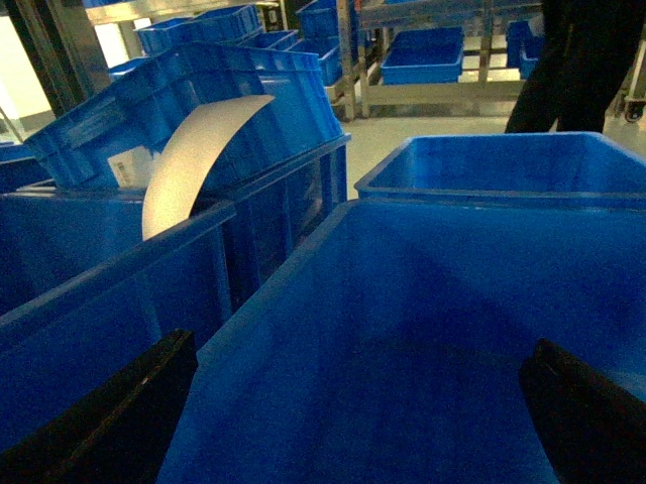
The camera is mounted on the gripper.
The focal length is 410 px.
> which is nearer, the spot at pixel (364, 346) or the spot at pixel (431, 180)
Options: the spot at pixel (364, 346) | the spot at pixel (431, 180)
the spot at pixel (364, 346)
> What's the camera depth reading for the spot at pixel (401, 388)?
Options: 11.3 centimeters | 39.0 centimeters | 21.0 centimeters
39.0 centimeters
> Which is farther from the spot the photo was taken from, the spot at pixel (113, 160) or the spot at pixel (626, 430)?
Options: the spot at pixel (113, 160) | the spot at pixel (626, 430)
the spot at pixel (113, 160)
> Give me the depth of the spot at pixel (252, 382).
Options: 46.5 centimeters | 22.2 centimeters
22.2 centimeters
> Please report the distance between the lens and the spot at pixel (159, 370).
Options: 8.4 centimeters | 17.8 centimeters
8.4 centimeters
